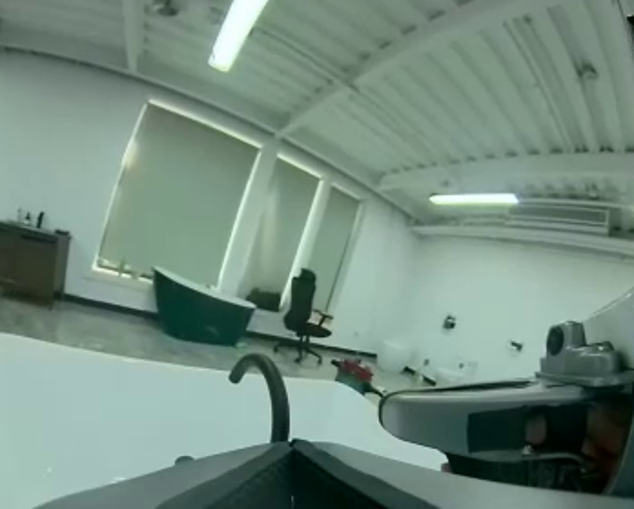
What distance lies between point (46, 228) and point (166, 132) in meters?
1.89

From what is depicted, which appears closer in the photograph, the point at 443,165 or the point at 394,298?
the point at 443,165

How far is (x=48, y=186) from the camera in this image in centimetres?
233.2

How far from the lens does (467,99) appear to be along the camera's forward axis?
7.371 feet

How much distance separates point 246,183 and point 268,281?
1.45 meters

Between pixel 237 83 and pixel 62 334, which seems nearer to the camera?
pixel 62 334

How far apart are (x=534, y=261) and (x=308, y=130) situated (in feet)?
11.96

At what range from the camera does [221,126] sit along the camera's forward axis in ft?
11.42

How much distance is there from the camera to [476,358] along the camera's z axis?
375.3cm

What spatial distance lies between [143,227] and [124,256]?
43.9 cm

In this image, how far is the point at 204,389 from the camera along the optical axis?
88.4cm

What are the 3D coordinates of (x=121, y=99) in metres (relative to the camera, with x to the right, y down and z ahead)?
(-2.299, -1.992, 2.724)

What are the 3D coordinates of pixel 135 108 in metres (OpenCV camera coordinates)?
(-2.154, -1.886, 2.846)

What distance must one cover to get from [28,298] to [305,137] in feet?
12.99

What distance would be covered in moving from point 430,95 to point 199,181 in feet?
9.30

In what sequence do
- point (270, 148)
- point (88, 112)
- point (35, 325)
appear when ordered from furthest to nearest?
1. point (270, 148)
2. point (88, 112)
3. point (35, 325)

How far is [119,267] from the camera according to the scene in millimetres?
2948

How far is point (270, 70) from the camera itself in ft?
8.82

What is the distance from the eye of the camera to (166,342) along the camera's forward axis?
2.56m

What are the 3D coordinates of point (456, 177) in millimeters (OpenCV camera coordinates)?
(1696, -958, 3243)

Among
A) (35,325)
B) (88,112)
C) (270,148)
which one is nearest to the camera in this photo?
(35,325)

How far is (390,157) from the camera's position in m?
3.81
